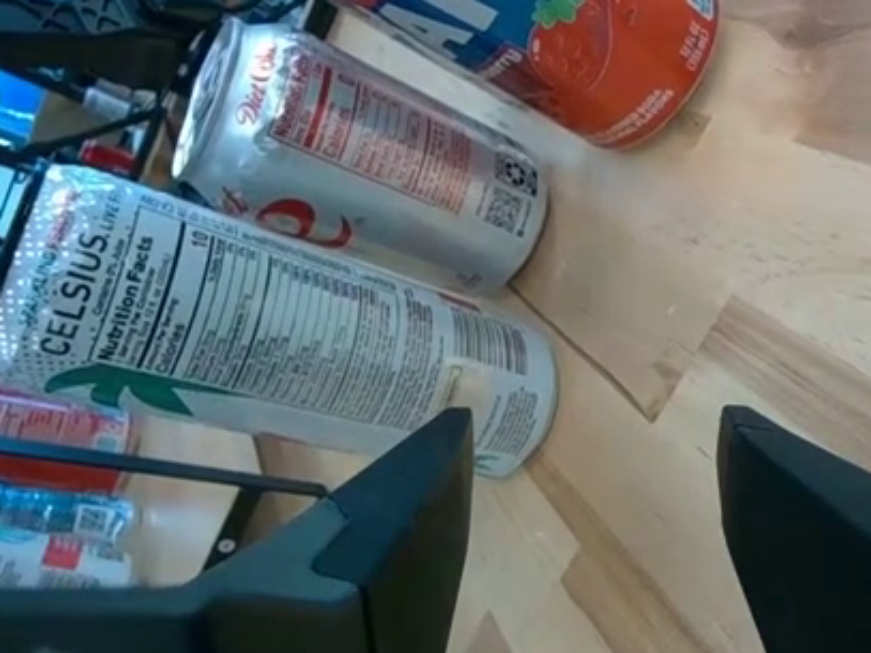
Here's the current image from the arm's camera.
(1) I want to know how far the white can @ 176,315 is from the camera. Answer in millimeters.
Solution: Roughly 165mm from the viewpoint.
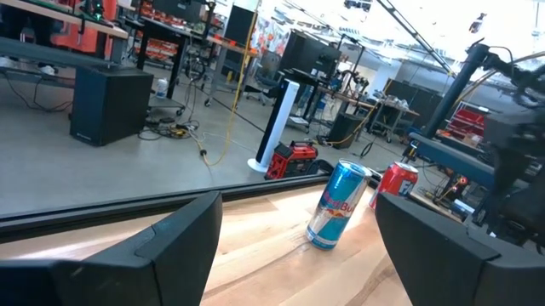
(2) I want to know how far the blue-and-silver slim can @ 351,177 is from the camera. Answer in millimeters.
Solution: Roughly 379mm from the viewpoint.
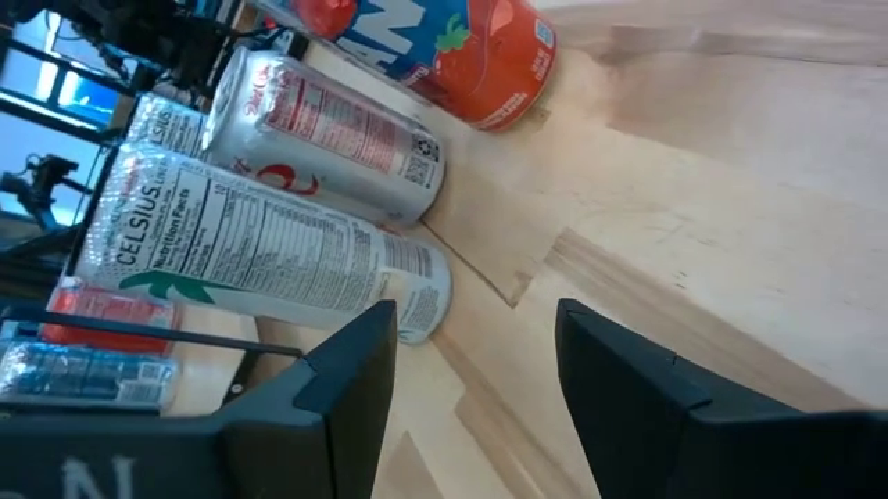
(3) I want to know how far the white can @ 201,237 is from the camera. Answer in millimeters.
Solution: Roughly 165mm from the viewpoint.
